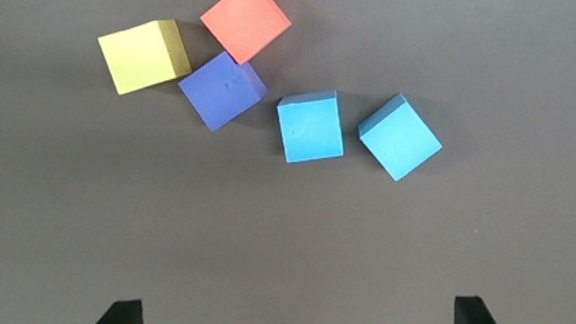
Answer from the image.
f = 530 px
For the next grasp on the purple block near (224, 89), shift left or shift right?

Left.

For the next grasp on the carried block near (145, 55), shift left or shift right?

Left.

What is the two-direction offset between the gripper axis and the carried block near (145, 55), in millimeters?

Left: 173 millimeters, then up: 77 millimeters.

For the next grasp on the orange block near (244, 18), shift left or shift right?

Left.

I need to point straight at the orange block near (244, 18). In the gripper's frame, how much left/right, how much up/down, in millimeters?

Left: 73 millimeters, then up: 112 millimeters.

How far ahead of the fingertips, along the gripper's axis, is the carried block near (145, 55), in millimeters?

369 millimeters.

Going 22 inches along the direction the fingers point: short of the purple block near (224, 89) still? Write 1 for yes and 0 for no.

0

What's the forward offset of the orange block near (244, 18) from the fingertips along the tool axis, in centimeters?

36.4 centimeters.

